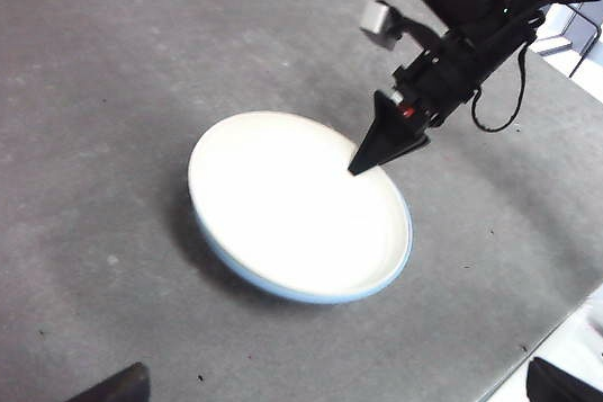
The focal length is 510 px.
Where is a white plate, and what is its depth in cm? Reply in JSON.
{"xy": [311, 231], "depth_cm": 48.8}
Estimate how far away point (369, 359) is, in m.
0.46
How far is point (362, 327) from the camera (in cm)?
48.0
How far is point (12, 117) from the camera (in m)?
0.52
